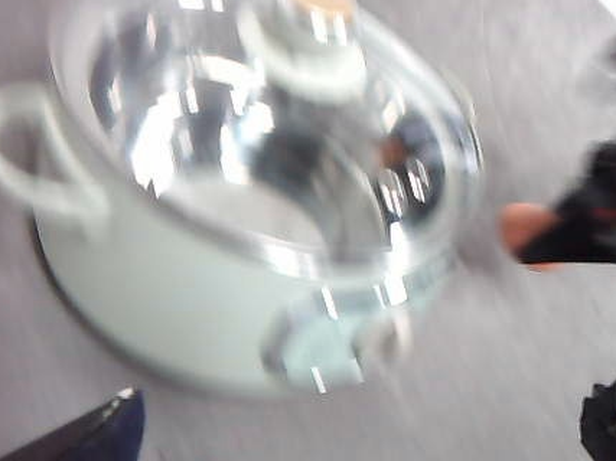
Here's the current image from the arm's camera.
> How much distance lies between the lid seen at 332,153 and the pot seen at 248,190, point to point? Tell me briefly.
Straight line: 7.0 centimeters.
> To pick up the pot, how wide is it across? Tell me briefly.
roughly 22.8 centimeters
